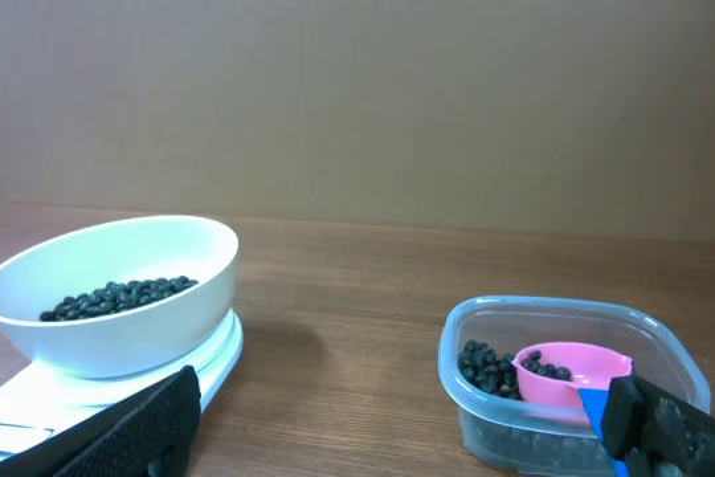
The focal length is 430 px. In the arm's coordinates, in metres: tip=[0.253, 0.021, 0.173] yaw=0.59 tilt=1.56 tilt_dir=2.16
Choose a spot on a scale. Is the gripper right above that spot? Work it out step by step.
Scale: pixel (44, 402)
Going straight down, the gripper lands: below the picture
Offset right in the picture ≈ -0.255 m
Offset up in the picture ≈ 0.148 m
Picture right, in the arm's axes = (cos(yaw), sin(yaw)) = (cos(0.59), sin(0.59)) = (0.831, 0.556)
Picture up, in the arm's axes = (-sin(yaw), cos(yaw)) = (-0.556, 0.831)
Move = offset right * picture right + offset up * picture up = -0.255 * (0.831, 0.556) + 0.148 * (-0.556, 0.831) = (-0.294, -0.019) m
New position = tip + move = (0.253, 0.021) + (-0.294, -0.019) = (-0.041, 0.002) m
Distance to move = sqrt((-0.294)^2 + (-0.019)^2) = 0.295 m
Lined up (within 0.02 m)? 0.295 >= 0.02, so no
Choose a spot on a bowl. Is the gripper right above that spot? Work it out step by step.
Bowl: pixel (162, 245)
Going straight down, the gripper lands: below the picture
Offset right in the picture ≈ -0.230 m
Offset up in the picture ≈ 0.283 m
Picture right, in the arm's axes = (cos(yaw), sin(yaw)) = (cos(0.59), sin(0.59)) = (0.831, 0.556)
Picture up, in the arm's axes = (-sin(yaw), cos(yaw)) = (-0.556, 0.831)
Move = offset right * picture right + offset up * picture up = -0.230 * (0.831, 0.556) + 0.283 * (-0.556, 0.831) = (-0.348, 0.107) m
New position = tip + move = (0.253, 0.021) + (-0.348, 0.107) = (-0.095, 0.128) m
Distance to move = sqrt((-0.348)^2 + 0.107^2) = 0.364 m
Lined up (within 0.02 m)? 0.364 >= 0.02, so no
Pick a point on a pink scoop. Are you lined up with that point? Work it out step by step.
Pink scoop: pixel (596, 365)
Going straight down, the gripper lands: below the picture
Offset right in the picture ≈ 0.136 m
Offset up in the picture ≈ 0.170 m
Picture right, in the arm's axes = (cos(yaw), sin(yaw)) = (cos(0.59), sin(0.59)) = (0.831, 0.556)
Picture up, in the arm's axes = (-sin(yaw), cos(yaw)) = (-0.556, 0.831)
Move = offset right * picture right + offset up * picture up = 0.136 * (0.831, 0.556) + 0.170 * (-0.556, 0.831) = (0.018, 0.217) m
New position = tip + move = (0.253, 0.021) + (0.018, 0.217) = (0.271, 0.238) m
Distance to move = sqrt(0.018^2 + 0.217^2) = 0.218 m
Lined up (within 0.02 m)? 0.218 >= 0.02, so no
